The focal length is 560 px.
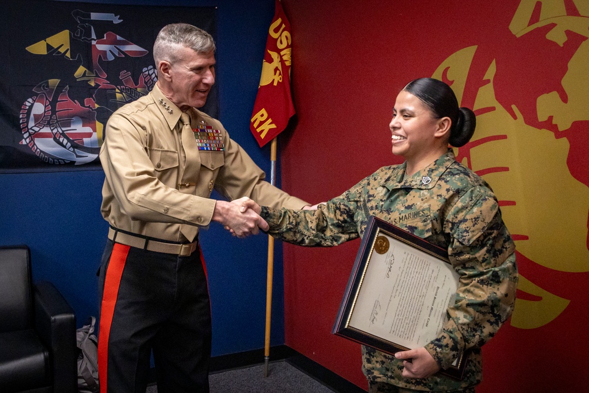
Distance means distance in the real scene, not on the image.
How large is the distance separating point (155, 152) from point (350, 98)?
1401 mm

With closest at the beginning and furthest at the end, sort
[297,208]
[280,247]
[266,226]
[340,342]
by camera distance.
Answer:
[266,226]
[297,208]
[340,342]
[280,247]

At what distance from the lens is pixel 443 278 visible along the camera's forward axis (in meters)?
1.61

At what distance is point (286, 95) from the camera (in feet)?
12.1

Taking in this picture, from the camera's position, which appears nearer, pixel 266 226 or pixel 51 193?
pixel 266 226

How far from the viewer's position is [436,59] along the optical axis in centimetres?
256

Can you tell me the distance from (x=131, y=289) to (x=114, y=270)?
0.10 m

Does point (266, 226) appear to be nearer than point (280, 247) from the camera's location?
Yes

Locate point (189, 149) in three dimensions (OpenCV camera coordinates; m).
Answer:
(-0.41, -0.19, 2.23)

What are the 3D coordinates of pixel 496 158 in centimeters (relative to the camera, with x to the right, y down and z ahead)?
(81, -15, 227)

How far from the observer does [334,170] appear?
3.38m

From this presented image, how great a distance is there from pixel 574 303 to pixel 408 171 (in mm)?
798

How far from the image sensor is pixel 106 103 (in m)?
3.47

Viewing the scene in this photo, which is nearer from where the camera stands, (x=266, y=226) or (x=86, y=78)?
(x=266, y=226)

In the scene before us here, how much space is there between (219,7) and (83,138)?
4.08 feet

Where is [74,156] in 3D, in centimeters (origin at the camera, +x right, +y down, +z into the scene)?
(-133, -24, 341)

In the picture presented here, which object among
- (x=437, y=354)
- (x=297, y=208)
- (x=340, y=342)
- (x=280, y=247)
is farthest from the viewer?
(x=280, y=247)

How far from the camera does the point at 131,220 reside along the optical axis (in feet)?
7.06

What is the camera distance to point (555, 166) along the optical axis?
2.03m

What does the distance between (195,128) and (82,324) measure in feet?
5.84

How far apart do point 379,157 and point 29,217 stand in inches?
81.6

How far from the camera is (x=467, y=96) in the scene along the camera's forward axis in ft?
7.87

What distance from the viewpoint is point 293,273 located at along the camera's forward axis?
391 centimetres
